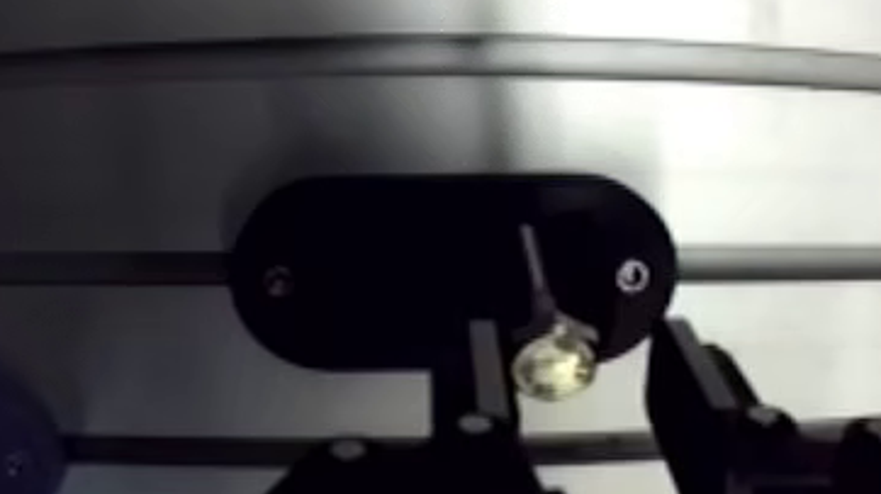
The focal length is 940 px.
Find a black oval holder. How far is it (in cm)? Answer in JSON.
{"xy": [378, 256], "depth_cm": 21.2}
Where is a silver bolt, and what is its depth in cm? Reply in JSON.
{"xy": [633, 271], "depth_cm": 21.5}
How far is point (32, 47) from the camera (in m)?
0.20
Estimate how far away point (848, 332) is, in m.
0.23
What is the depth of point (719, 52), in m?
0.22
